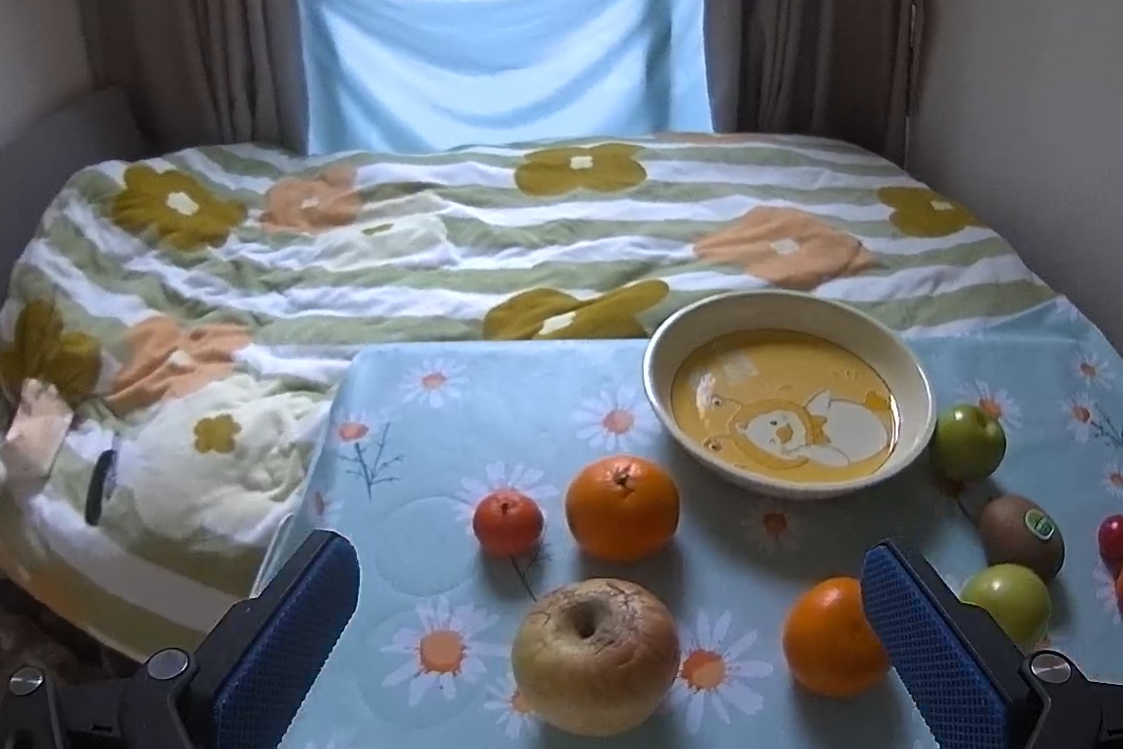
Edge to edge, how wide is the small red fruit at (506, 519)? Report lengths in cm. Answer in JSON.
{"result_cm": 3.7}
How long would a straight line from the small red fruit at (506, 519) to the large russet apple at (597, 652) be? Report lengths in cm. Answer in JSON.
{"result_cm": 11.0}
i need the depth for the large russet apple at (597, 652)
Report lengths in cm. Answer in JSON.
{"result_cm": 21.6}
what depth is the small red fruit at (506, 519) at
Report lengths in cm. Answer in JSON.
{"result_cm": 30.8}
